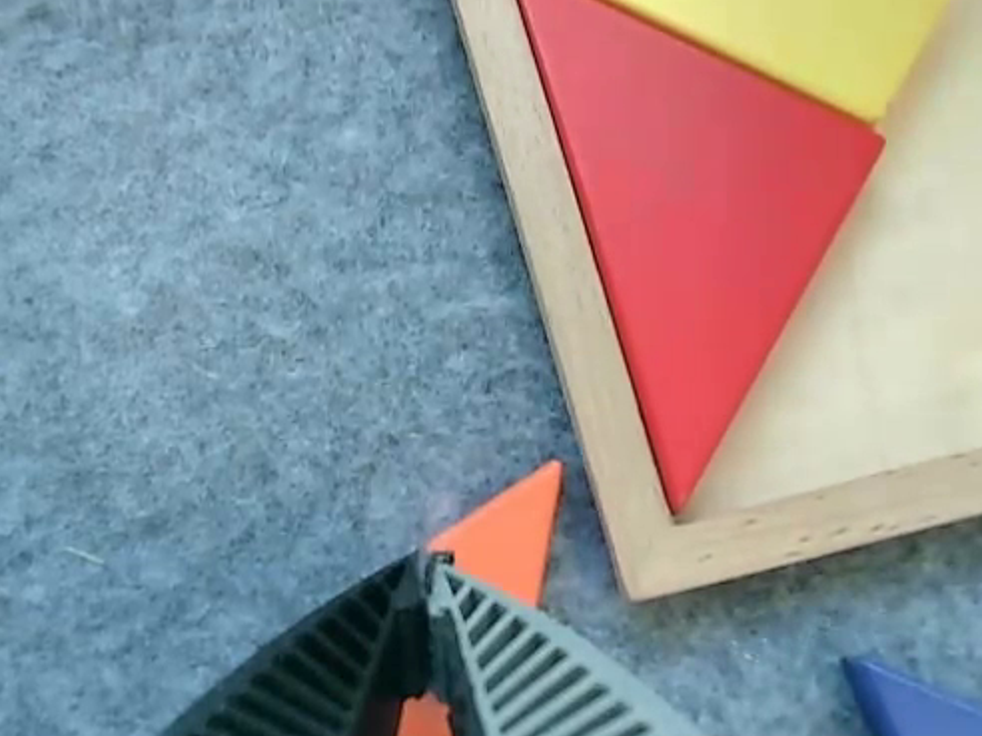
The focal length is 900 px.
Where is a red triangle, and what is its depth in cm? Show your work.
Position in the image: (717, 178)
Edges: (592, 241), (877, 156)
Size in pixels = √((877 - 592)² + (241 - 156)²) = 297 px
Real size ≈ 4.6 cm
Distance from the camera = focal length · real size / size in pixels = 900 · 4.6 / 297 = 13.9 cm
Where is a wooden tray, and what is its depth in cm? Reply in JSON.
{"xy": [931, 391], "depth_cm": 14.1}
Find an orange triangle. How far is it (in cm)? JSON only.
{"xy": [499, 545], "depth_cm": 13.6}
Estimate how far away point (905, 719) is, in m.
0.128
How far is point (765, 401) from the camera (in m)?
0.142
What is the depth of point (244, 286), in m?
0.152
